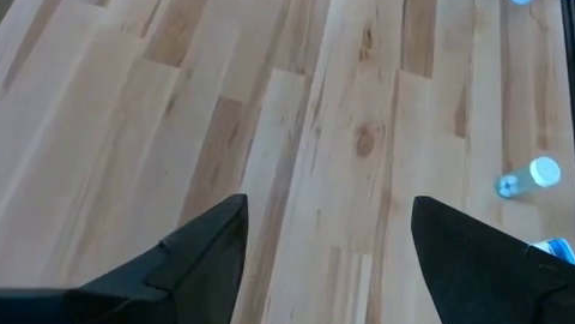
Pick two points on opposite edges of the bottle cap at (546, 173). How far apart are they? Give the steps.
Physical size ≈ 2.8 cm
Endpoints: (538, 157), (552, 185)
Apparent size = √((552 − 538)² + (185 − 157)²) = 31 px
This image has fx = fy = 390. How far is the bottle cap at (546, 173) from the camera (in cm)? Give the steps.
Depth = focal length × physical size ÷ apparent size = 390 × 2.8 ÷ 31 = 35.2 cm
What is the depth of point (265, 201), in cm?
35.6
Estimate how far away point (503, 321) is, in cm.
6.7
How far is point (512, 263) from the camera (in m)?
0.07
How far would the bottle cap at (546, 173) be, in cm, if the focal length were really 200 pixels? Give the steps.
Depth = focal length × physical size ÷ apparent size = 200 × 2.8 ÷ 31 = 18.1 cm
